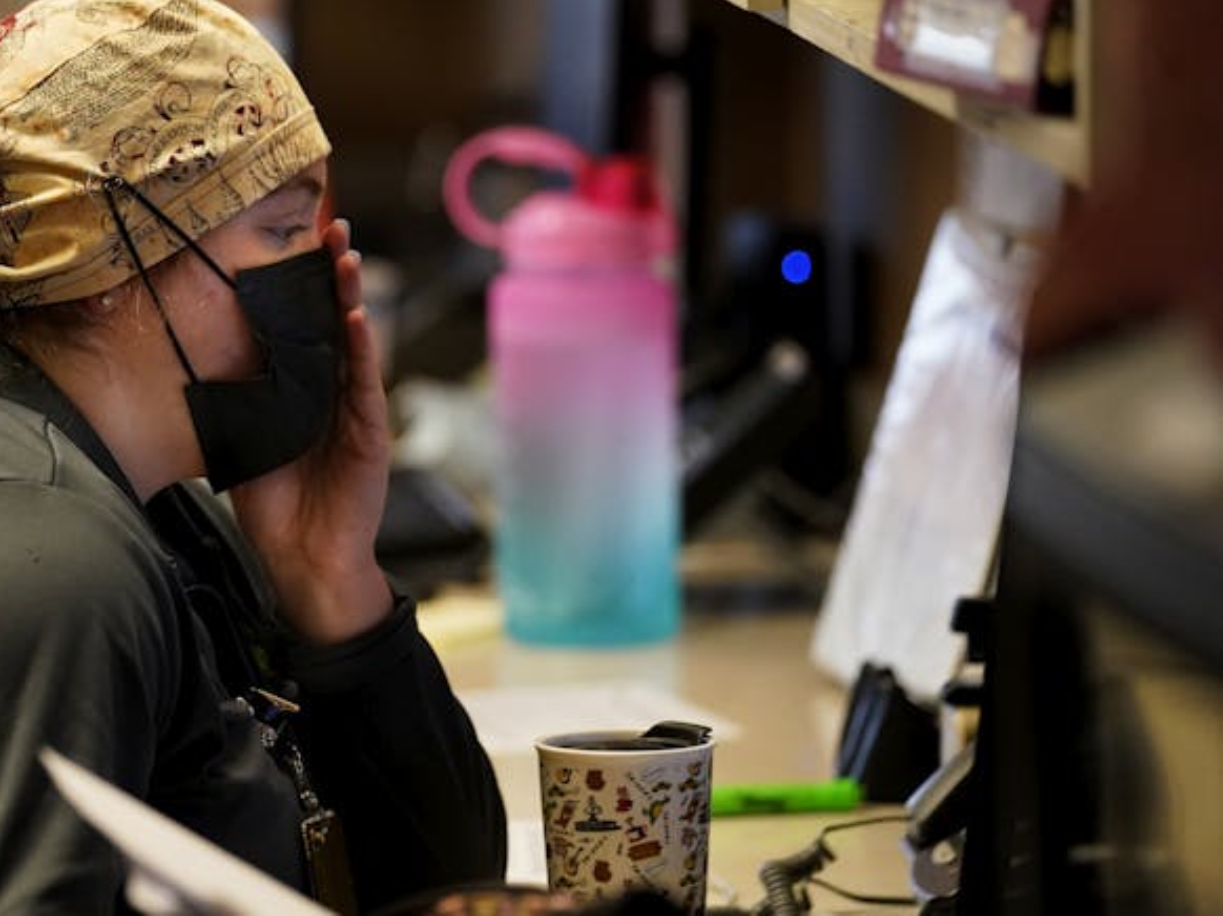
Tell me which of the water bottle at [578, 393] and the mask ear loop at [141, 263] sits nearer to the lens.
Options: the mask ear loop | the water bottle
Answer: the mask ear loop
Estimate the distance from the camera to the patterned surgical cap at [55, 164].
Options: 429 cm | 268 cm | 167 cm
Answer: 167 cm
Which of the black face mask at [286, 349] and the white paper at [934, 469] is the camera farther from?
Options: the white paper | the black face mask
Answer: the white paper
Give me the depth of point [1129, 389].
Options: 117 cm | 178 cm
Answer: 117 cm
